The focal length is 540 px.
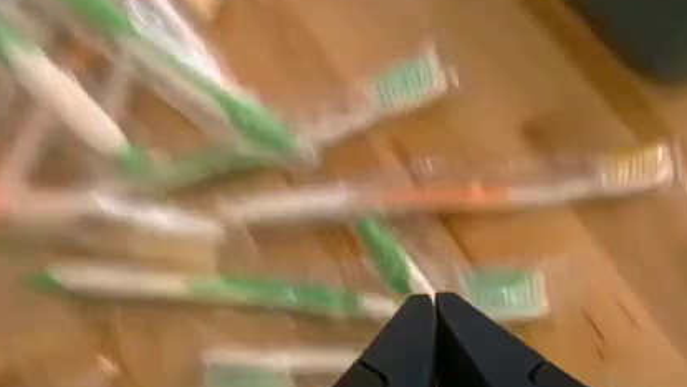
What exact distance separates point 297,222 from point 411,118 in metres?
0.065

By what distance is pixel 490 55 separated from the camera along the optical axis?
0.235 metres

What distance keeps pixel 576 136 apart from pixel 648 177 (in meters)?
0.034

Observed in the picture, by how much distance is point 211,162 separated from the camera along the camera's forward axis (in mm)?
206

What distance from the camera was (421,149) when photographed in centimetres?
21.7

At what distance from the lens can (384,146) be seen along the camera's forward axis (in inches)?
8.59

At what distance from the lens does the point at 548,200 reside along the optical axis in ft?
0.660

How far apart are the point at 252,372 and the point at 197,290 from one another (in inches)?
1.34

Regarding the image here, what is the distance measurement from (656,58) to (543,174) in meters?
0.067

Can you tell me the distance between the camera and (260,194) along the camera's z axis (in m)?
0.208

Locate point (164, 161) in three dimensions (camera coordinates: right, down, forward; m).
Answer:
(-0.066, -0.012, 0.206)

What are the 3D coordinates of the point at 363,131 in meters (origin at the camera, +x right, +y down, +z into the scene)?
(0.009, -0.025, 0.221)

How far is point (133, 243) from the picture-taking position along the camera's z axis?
19.0 cm

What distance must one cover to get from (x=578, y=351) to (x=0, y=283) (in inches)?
8.18

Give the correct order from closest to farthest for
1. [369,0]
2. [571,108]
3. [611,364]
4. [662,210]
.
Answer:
[611,364] < [662,210] < [571,108] < [369,0]

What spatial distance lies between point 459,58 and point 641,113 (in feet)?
0.265

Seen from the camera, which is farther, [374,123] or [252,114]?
[374,123]

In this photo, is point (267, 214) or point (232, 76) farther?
point (232, 76)

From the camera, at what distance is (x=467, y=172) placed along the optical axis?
212 mm

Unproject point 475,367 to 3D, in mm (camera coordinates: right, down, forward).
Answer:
(18, 24, 70)

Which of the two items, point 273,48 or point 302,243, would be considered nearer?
point 302,243

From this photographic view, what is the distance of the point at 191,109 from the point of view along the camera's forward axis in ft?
0.674

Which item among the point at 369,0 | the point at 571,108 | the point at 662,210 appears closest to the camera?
the point at 662,210
